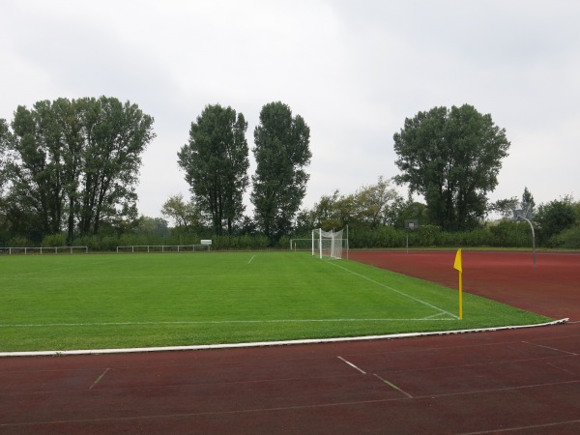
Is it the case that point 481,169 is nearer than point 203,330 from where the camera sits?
No

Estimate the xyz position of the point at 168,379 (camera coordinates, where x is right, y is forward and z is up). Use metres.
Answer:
(-1.68, 6.45, -2.25)

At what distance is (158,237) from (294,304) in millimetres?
59244

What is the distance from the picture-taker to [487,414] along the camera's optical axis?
496 centimetres

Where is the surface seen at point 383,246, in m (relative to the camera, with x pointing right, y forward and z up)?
(14.22, 70.81, -4.35)

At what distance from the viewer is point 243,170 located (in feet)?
243

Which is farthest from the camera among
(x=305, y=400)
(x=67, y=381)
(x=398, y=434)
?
(x=67, y=381)

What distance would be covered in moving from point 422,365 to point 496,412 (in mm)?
2009

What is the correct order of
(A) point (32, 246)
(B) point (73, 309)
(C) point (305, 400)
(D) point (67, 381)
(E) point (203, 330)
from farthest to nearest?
(A) point (32, 246)
(B) point (73, 309)
(E) point (203, 330)
(D) point (67, 381)
(C) point (305, 400)

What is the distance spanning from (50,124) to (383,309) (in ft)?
215

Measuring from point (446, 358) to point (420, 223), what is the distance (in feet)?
245

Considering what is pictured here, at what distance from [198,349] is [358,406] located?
12.9 feet

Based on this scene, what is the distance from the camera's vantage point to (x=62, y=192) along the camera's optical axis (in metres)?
68.3

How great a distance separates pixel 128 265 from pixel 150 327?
23.4m

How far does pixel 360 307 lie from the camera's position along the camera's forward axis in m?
13.0

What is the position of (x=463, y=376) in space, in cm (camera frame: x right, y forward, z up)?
(239, 639, -219)

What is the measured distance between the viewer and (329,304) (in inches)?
540

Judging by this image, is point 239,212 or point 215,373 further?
point 239,212

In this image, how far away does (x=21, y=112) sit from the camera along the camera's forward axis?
216ft

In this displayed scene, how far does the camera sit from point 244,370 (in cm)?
686

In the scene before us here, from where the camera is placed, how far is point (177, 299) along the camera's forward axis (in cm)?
1470

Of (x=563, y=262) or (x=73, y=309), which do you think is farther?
(x=563, y=262)

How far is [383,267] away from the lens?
31.7m
